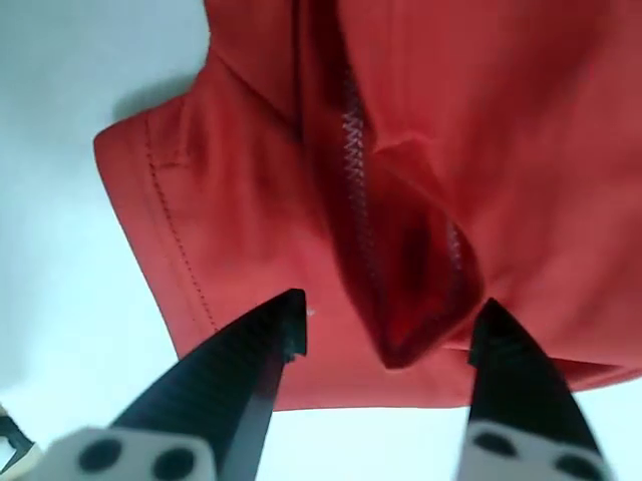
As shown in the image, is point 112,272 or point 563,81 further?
point 112,272

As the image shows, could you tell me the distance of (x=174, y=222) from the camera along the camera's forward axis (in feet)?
0.452

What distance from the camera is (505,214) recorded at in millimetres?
132

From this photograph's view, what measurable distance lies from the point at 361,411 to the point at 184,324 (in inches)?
2.91

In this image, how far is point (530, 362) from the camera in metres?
0.100

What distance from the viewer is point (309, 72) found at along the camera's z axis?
0.380ft

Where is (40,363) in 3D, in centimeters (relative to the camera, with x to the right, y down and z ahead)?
(-10.2, 4.8, 17.0)

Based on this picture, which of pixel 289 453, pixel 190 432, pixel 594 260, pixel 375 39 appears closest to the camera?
pixel 190 432

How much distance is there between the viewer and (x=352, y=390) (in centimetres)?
16.8

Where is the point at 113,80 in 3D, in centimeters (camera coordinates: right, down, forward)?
(-5.4, -4.1, 12.3)

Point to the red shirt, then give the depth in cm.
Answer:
(452, 150), 12.6 cm

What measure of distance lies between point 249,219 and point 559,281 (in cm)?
9.5

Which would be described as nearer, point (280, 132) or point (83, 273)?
point (280, 132)

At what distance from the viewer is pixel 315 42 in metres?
0.112

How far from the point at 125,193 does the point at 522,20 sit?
115mm

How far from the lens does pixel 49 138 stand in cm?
13.0

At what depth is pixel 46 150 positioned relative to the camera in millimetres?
132

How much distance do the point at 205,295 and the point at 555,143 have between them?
0.371ft
